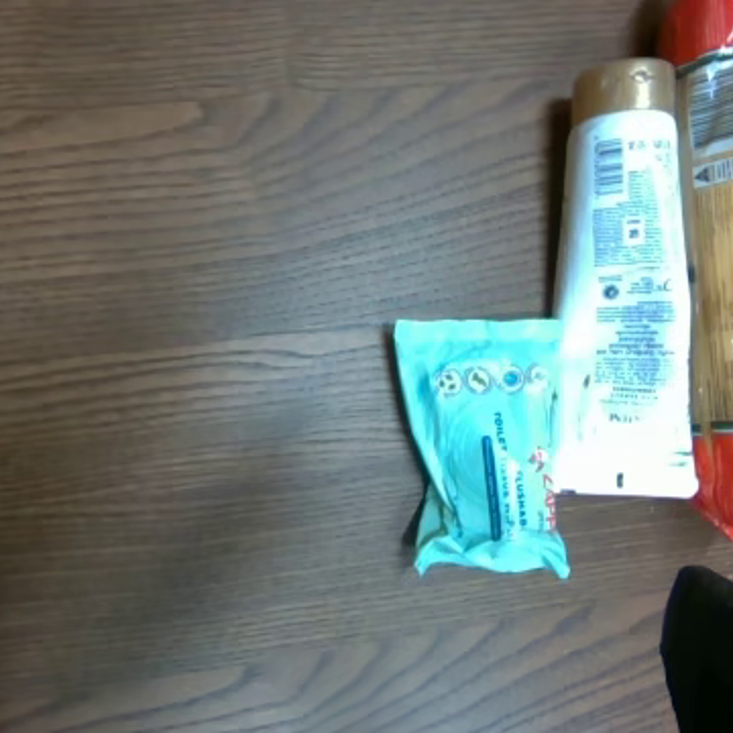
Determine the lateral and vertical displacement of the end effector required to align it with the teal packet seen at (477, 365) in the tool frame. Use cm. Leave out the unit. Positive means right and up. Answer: [8.3, -6.9]
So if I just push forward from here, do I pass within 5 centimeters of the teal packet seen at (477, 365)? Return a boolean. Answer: false
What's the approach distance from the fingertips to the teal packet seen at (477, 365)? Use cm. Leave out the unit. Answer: 22.1
